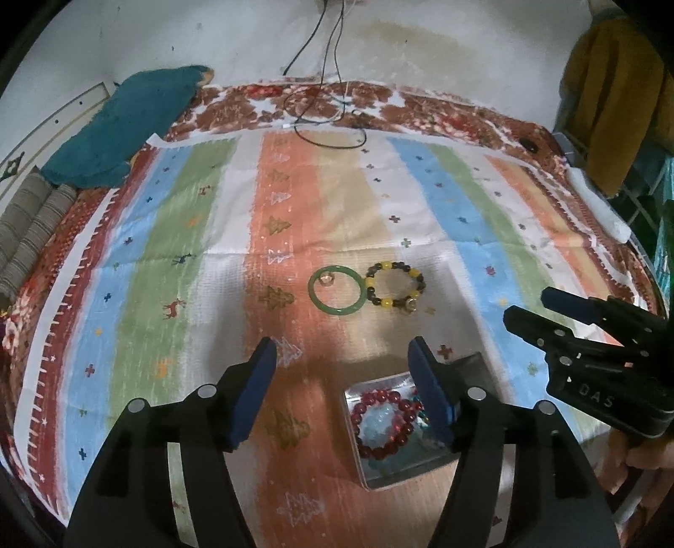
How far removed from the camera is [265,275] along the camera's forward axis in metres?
0.314

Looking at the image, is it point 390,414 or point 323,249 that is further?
point 323,249

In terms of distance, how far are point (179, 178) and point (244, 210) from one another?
20.5 cm

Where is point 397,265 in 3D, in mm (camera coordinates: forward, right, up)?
(351, 77, 18)

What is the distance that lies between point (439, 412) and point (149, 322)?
0.325 m

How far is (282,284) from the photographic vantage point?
31.0 centimetres

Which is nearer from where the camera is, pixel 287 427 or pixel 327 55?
pixel 287 427

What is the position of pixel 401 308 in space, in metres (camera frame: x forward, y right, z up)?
(0.314, 0.074, -0.038)

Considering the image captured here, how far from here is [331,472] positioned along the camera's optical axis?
0.191 meters

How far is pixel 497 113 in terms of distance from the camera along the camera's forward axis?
2.708 ft

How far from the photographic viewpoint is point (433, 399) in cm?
8.1

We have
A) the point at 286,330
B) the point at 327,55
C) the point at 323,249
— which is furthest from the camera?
the point at 327,55

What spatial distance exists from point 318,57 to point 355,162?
575 millimetres

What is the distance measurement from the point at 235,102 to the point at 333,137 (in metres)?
0.388

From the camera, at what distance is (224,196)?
15.66 inches

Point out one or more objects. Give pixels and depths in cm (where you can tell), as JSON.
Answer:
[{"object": "small metal tin", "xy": [381, 479]}, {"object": "small ring", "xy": [326, 278]}, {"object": "red bead bracelet", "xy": [370, 439]}, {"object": "teal cloth", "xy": [126, 127]}, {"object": "yellow-and-brown bead bracelet", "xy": [396, 302]}, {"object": "striped cloth", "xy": [177, 236], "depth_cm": 33.7}]

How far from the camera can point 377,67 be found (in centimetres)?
71.2

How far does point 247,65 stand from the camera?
0.651 m
